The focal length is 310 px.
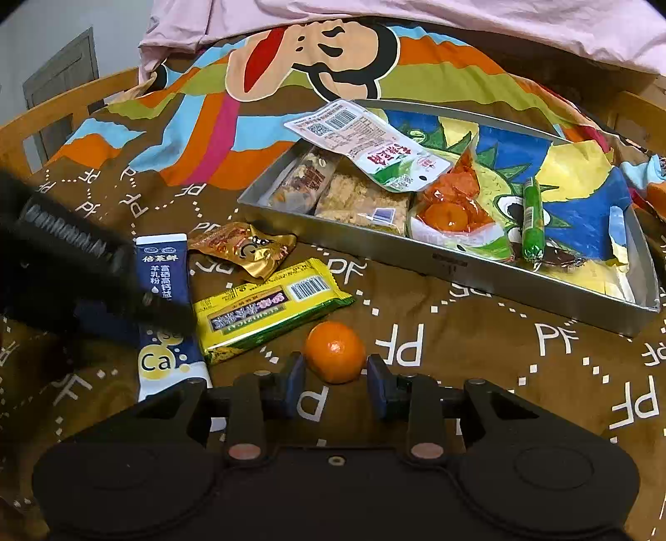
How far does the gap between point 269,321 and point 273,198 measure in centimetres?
12.4

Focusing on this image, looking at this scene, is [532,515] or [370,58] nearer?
[532,515]

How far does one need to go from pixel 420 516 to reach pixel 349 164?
0.295 metres

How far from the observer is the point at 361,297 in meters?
0.205

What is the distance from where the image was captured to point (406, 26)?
41.3 cm

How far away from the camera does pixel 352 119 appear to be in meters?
0.303

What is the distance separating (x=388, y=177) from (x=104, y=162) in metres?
0.384

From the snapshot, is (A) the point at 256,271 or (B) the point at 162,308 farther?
(A) the point at 256,271

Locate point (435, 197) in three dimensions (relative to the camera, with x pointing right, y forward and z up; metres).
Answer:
(0.078, 0.230, 0.071)

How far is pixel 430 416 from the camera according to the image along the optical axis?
0.232 feet

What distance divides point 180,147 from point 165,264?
26.5 centimetres

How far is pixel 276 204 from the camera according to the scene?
25.3 cm

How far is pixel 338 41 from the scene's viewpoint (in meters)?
0.413

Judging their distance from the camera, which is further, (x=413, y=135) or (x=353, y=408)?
(x=413, y=135)

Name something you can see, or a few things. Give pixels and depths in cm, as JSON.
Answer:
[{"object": "blue sachet", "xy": [162, 271], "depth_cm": 19.6}, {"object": "gold packet", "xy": [246, 249], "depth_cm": 22.9}, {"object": "white-green pouch", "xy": [374, 141], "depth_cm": 28.4}, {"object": "orange bag", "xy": [450, 207], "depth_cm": 22.6}, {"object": "yellow-green packet", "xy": [271, 308], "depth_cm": 19.1}, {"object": "small tangerine", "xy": [335, 352], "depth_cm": 14.3}]

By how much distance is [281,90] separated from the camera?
1.262ft

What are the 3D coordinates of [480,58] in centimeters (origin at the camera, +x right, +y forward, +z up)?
(23.4, 36.4, 37.4)

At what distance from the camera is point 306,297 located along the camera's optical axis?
0.196 metres
